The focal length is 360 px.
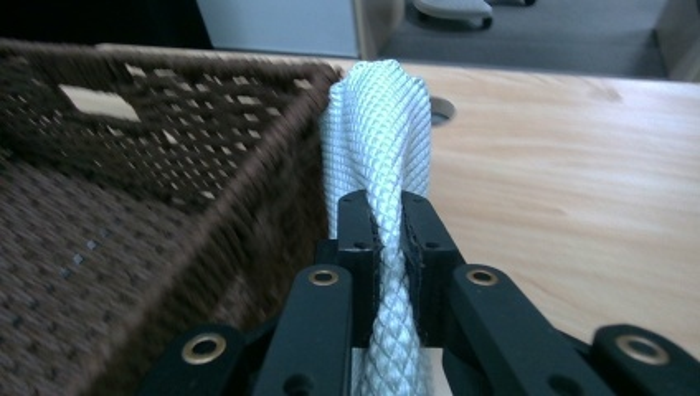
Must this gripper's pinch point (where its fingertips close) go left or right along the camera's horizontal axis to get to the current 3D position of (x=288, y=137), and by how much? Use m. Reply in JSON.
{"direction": "left", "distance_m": 0.034}

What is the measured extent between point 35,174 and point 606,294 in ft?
1.468

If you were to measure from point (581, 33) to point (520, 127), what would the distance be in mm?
1711

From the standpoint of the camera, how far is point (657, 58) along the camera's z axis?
139.3 cm

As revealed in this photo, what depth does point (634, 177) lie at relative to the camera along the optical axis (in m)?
0.250

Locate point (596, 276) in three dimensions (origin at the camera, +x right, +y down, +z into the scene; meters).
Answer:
(0.142, 0.045, 0.204)

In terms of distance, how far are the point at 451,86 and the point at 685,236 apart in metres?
0.219

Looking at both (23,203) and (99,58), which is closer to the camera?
(99,58)

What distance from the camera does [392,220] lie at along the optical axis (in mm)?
93

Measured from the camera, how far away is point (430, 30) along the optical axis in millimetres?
1786

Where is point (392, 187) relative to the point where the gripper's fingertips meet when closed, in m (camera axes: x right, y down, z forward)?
(0.003, -0.009, -0.013)

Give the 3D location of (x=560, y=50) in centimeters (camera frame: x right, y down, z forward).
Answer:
(90.2, -63.0, 152.2)

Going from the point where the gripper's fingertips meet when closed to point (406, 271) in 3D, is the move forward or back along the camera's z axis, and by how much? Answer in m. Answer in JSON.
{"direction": "back", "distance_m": 0.026}

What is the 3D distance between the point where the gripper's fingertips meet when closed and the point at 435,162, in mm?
185

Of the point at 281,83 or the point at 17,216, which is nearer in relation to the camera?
the point at 281,83

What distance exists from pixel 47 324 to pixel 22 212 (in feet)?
0.408

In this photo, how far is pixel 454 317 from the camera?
2.82 inches

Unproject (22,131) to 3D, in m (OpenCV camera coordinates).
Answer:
(-0.276, -0.056, 0.300)

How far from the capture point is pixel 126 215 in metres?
0.272

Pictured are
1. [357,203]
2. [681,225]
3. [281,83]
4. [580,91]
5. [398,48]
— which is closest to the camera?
[357,203]

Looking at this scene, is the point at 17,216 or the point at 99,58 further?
the point at 17,216

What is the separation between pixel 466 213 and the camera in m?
0.247

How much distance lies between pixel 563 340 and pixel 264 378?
44 mm

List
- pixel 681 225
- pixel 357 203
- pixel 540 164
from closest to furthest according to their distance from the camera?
pixel 357 203, pixel 681 225, pixel 540 164

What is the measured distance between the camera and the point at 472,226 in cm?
23.8

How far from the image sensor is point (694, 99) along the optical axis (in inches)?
11.75
